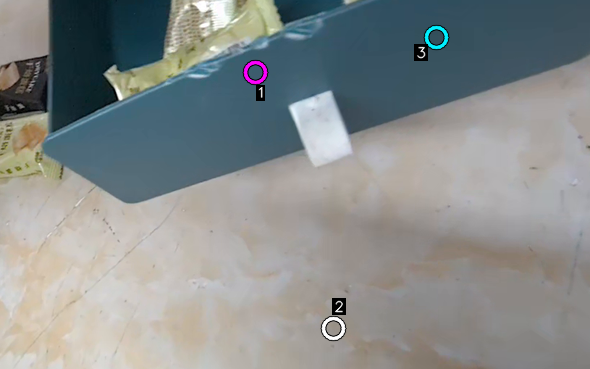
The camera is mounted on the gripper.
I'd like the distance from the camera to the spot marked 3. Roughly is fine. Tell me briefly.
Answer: Roughly 17 centimeters.
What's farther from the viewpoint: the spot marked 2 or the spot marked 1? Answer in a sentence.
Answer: The spot marked 2, it's more distant.
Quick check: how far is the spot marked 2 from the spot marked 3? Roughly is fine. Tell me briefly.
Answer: Estimated: 14 centimeters.
